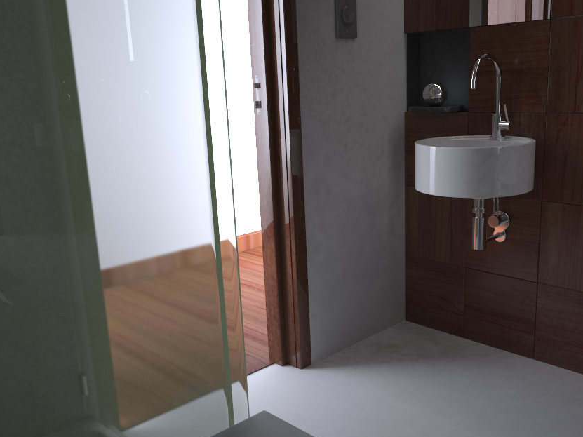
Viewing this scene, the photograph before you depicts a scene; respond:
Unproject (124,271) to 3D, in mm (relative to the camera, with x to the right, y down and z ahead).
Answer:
(-274, 88, 1029)

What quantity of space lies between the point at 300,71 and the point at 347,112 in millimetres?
289

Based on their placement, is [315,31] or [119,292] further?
[315,31]

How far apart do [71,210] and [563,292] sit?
189 cm

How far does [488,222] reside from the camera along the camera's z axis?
238 centimetres

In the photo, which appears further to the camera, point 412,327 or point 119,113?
point 412,327

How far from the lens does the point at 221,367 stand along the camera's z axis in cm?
119

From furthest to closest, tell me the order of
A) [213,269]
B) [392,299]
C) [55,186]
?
[392,299] → [213,269] → [55,186]

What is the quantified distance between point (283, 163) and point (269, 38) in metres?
0.44

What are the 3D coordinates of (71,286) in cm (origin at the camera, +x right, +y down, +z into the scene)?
(-34, 11, 97)

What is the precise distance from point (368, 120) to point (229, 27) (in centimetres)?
175

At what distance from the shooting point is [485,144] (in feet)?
7.57

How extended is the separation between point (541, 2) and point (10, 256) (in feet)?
6.36

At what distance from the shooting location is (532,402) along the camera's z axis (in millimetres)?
2087

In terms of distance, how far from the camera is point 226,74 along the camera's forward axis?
12.9 feet

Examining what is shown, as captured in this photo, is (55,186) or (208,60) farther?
(208,60)

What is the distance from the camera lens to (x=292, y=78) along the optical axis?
7.24 feet

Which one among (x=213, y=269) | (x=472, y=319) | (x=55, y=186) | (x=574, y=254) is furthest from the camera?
(x=472, y=319)

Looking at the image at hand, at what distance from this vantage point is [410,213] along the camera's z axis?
273 centimetres

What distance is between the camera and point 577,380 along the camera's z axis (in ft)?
7.28

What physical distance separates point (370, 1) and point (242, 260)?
199 centimetres

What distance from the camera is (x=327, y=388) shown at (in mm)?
2267

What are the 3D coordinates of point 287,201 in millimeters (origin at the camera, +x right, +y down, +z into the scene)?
(-15, -62, 2302)
